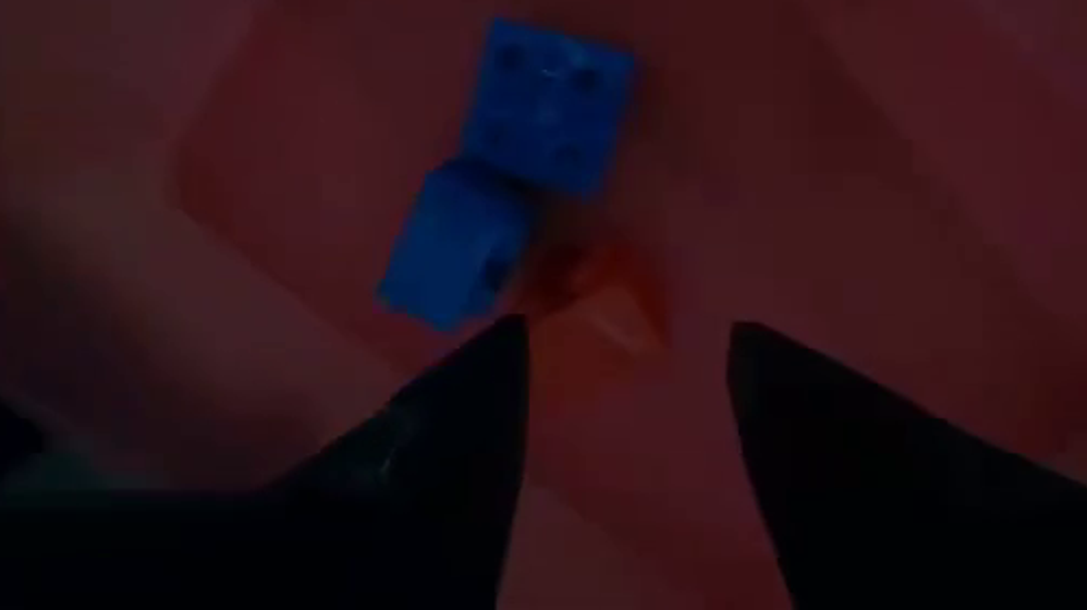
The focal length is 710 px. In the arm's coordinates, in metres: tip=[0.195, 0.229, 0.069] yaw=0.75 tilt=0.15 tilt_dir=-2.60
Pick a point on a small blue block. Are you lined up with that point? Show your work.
Small blue block: at (552, 79)
Spot straight below the gripper: (656, 201)
Offset right in the image ≈ -0.022 m
Offset up in the image ≈ 0.032 m
Image right, in the arm's axes = (cos(yaw), sin(yaw)) = (cos(0.75), sin(0.75)) = (0.732, 0.682)
Image up, in the arm's axes = (-sin(yaw), cos(yaw)) = (-0.682, 0.732)
Move = offset right · image right + offset up · image up = -0.022 · (0.732, 0.682) + 0.032 · (-0.682, 0.732) = (-0.038, 0.008) m
Target = tip + move = (0.195, 0.229) + (-0.038, 0.008) = (0.157, 0.237) m
Length of the move = √((-0.038)² + 0.008²) = 0.039 m
Lined up (within 0.02 m)? 0.039 ≥ 0.02, so no
